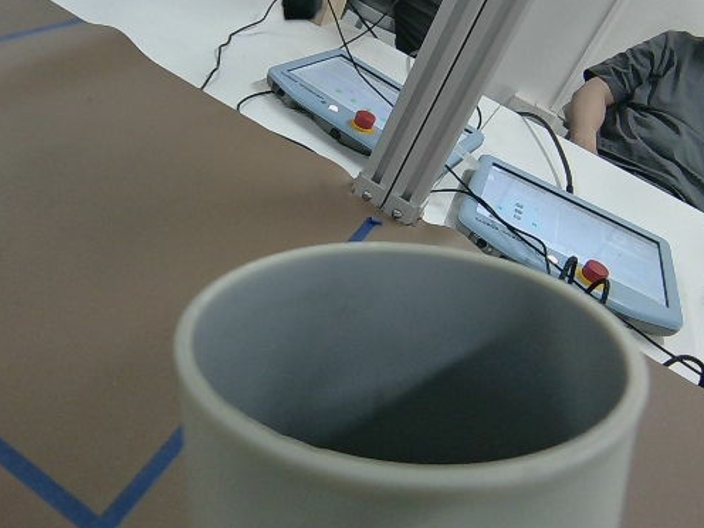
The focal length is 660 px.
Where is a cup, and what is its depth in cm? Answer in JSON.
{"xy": [376, 386], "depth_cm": 13.9}
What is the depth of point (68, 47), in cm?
66.9
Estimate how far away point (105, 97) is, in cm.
62.2
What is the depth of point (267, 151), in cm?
64.3
